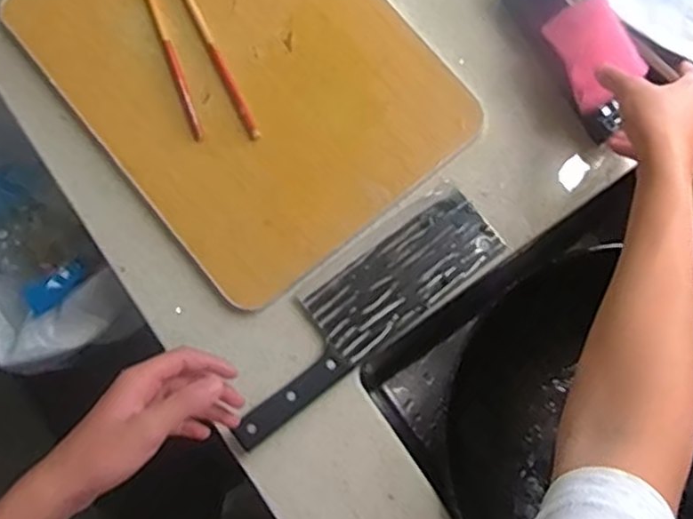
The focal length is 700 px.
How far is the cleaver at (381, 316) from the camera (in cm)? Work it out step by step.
Edges: (232, 432), (488, 224)
Physical span ≈ 29.4 cm
Apparent span = √((488 − 232)² + (432 − 224)²) = 330 px
Distance from the camera = focal length × physical span / apparent span = 700 × 29.4 / 330 = 62.4 cm
